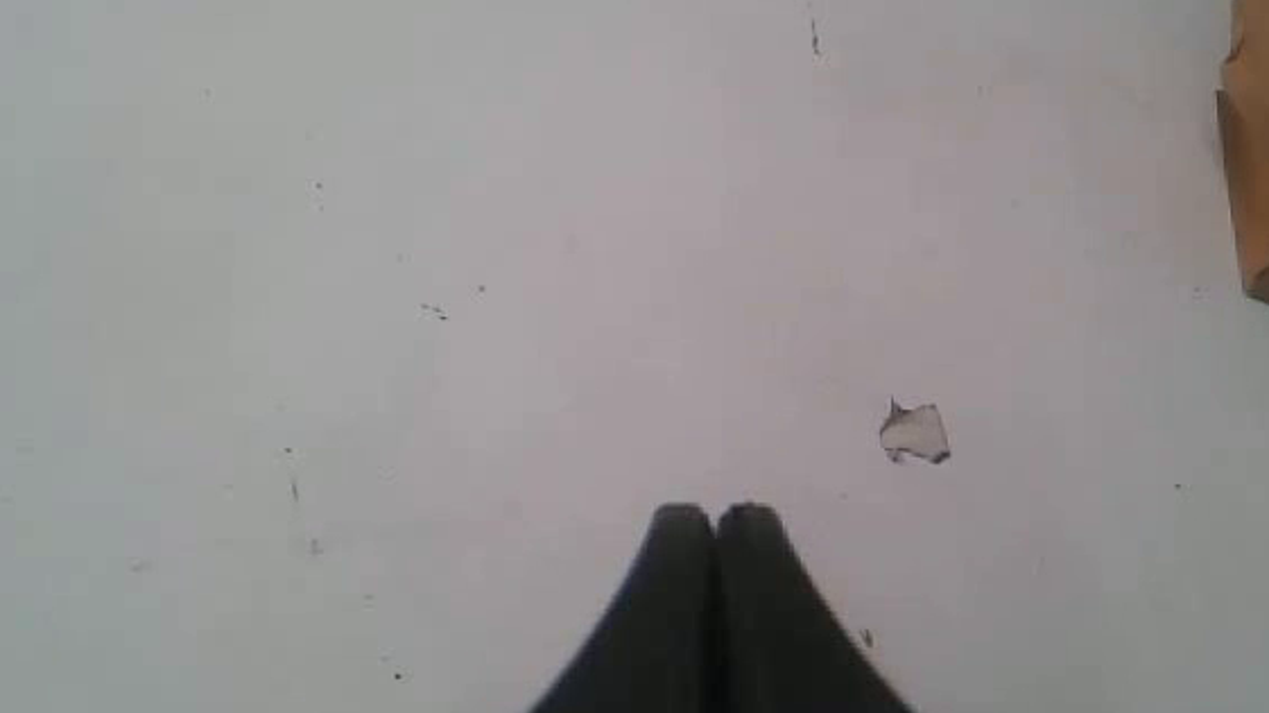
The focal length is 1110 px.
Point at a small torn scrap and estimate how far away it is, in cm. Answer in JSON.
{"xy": [912, 433], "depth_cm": 31.8}
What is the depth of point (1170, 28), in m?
0.533
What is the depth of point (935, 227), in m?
0.390
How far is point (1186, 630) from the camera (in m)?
0.287
